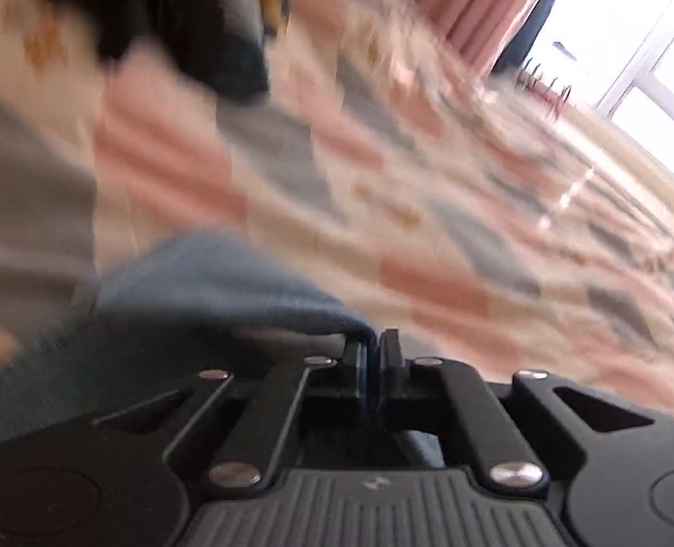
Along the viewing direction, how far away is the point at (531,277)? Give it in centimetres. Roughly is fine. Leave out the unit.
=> 56
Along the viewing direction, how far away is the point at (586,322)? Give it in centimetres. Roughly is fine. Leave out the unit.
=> 56
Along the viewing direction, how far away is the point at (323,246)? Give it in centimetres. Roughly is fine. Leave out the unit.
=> 39
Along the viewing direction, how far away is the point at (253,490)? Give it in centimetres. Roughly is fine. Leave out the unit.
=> 6
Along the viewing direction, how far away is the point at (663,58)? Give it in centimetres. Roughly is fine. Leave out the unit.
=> 195
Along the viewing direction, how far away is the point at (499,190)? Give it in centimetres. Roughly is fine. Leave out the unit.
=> 71
